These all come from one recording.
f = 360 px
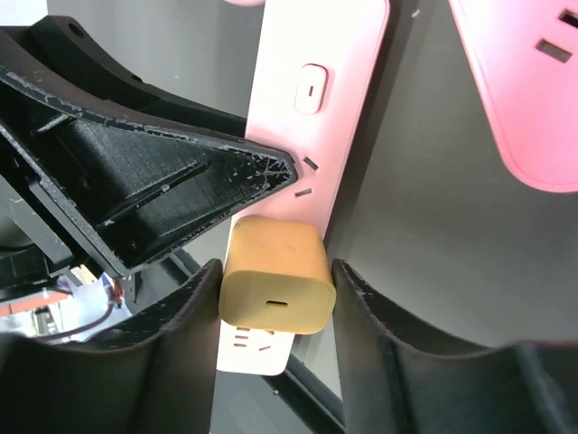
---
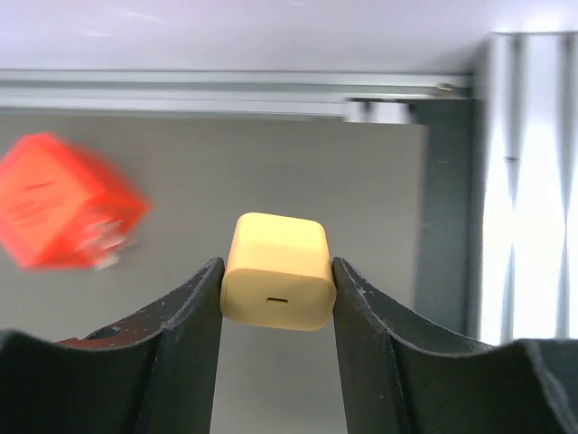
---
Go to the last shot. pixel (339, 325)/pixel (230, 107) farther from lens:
pixel (230, 107)
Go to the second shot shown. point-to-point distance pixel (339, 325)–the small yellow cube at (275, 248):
3.8 cm
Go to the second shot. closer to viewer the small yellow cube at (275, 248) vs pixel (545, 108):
the small yellow cube at (275, 248)
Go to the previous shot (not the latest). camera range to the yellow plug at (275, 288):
12.6 cm
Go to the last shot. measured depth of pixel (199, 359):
9.6 cm
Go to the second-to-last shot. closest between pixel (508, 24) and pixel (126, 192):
pixel (508, 24)
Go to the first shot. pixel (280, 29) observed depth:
12.7 cm
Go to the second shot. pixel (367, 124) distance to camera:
23.7 cm
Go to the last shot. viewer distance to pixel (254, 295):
13.0 cm
